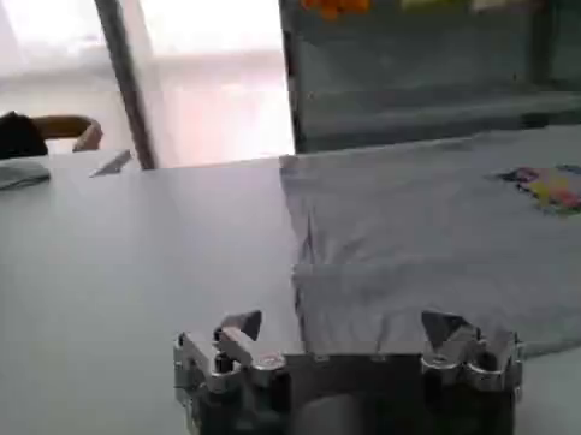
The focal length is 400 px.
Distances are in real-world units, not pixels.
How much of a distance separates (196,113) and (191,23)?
0.35 meters

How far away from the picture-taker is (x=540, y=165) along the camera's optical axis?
19.80 inches

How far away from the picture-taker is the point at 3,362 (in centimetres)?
29.1

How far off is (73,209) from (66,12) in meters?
1.45

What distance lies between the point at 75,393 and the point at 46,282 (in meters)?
0.17

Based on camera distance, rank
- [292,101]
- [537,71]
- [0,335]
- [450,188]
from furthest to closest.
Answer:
[537,71], [292,101], [450,188], [0,335]

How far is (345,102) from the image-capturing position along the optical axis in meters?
1.34

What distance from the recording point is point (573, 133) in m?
0.61

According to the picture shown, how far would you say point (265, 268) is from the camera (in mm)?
358

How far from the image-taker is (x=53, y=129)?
1.63 meters

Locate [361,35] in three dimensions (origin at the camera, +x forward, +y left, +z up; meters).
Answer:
(1.403, -0.255, 0.650)

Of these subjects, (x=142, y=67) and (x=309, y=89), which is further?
(x=142, y=67)

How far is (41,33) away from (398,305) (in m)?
1.91

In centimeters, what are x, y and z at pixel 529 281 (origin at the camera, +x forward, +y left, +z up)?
(29.1, -18.4, -4.9)

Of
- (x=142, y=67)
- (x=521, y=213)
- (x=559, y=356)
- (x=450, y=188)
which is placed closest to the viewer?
(x=559, y=356)

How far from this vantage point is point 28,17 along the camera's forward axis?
1.63m

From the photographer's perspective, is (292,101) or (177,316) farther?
(292,101)

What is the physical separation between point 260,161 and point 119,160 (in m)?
0.32

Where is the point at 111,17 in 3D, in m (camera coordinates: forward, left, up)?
(1.601, 0.697, 0.782)

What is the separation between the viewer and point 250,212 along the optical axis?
0.47 m

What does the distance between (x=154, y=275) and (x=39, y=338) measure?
97 mm

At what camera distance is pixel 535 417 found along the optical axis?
0.19 meters
